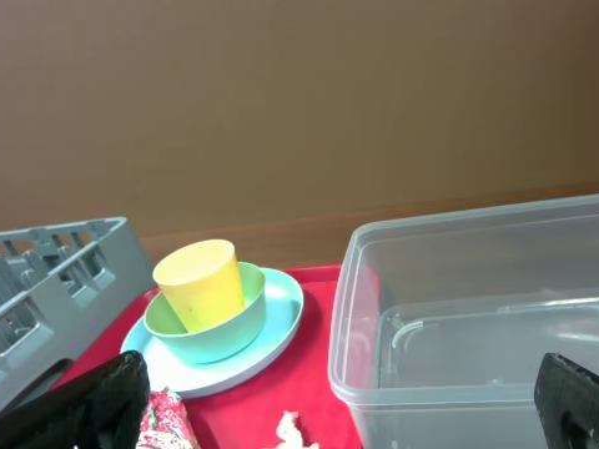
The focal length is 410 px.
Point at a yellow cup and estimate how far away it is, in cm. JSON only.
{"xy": [197, 275], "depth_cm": 35.2}
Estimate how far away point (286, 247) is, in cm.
56.8
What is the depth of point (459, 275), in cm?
35.7
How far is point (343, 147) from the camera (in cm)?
59.6
